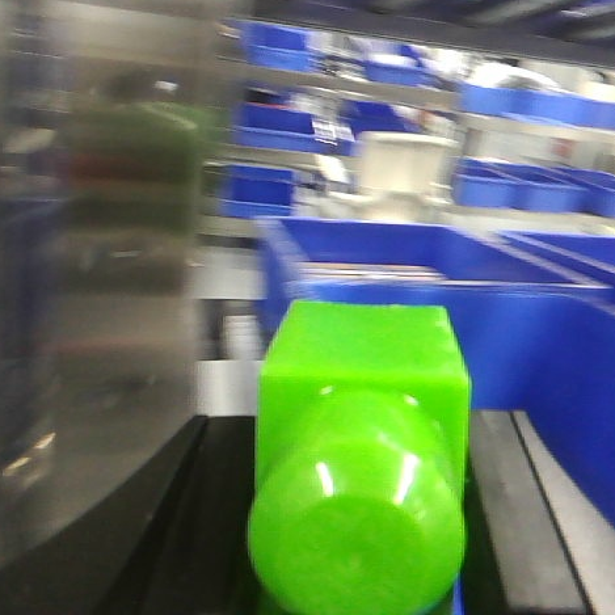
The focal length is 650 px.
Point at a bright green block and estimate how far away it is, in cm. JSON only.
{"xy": [358, 445], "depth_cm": 8.7}
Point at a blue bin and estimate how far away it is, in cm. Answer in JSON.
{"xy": [599, 378], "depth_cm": 69.5}
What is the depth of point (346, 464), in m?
0.085
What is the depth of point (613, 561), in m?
0.086
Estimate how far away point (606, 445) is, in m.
0.682
